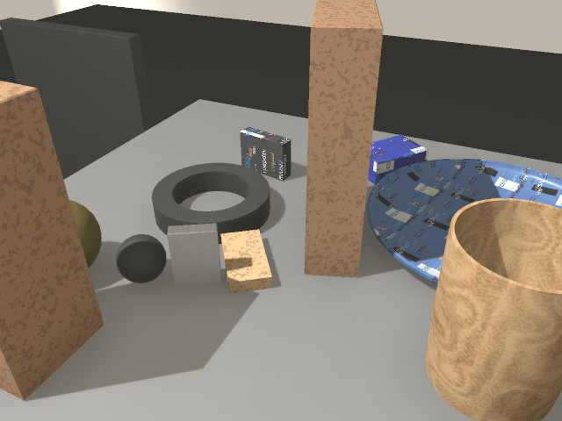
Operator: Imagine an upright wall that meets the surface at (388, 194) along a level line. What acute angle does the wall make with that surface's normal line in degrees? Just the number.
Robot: 22
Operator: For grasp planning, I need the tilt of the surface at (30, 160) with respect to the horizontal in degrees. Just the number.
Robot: 90
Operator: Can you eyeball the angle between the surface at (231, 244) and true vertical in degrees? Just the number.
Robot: 90
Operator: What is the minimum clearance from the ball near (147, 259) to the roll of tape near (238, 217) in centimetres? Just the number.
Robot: 3
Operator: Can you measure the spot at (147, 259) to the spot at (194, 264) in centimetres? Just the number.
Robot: 4
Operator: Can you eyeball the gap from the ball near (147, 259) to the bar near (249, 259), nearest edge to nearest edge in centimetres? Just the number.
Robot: 5
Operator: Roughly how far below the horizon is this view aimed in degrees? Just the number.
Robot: 33
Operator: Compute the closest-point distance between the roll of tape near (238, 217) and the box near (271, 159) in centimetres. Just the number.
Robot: 3
